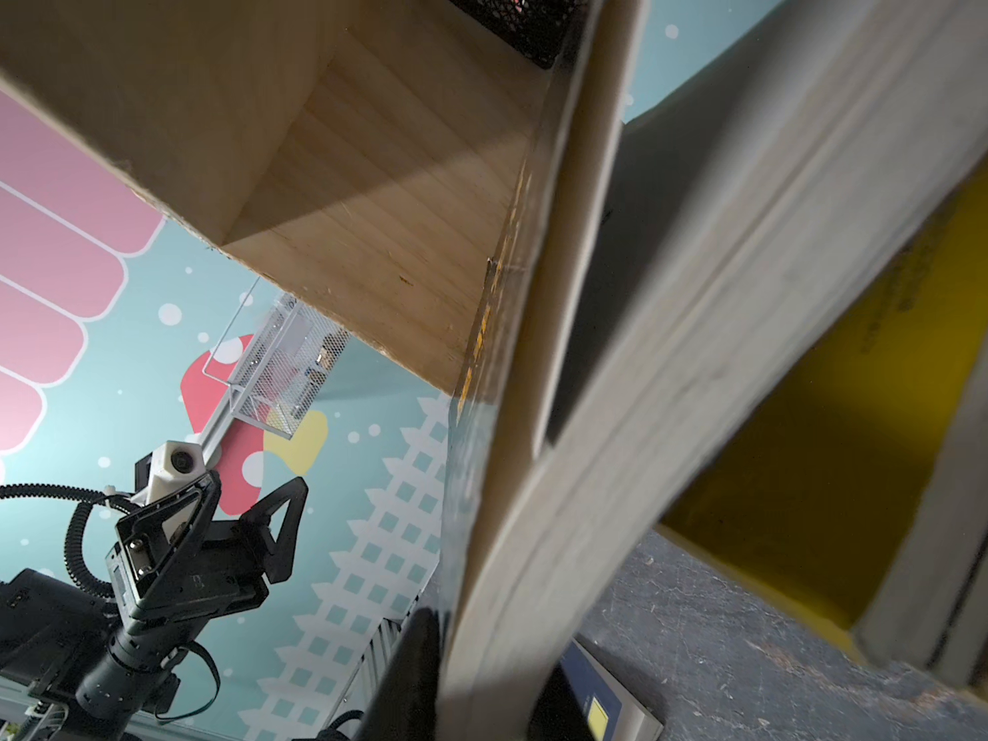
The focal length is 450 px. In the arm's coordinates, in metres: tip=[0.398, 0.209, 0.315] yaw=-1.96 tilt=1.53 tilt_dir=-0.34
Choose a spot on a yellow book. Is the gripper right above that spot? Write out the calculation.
Yellow book: pixel (850, 427)
Going straight down, the gripper lands: below the image
Gap right in the image ≈ 0.079 m
Gap up in the image ≈ 0.019 m
Image right, in the arm's axes = (cos(yaw), sin(yaw)) = (cos(-1.96), sin(-1.96)) = (-0.379, -0.925)
Image up, in the arm's axes = (-sin(yaw), cos(yaw)) = (0.925, -0.379)
Move = gap right × image right + gap up × image up = 0.079 × (-0.379, -0.925) + 0.019 × (0.925, -0.379) = (-0.012, -0.080) m
New position = tip + move = (0.398, 0.209) + (-0.012, -0.080) = (0.386, 0.129) m
Length of the move = √((-0.012)² + (-0.080)²) = 0.081 m
Lined up (within 0.02 m)? 0.081 ≥ 0.02, so no
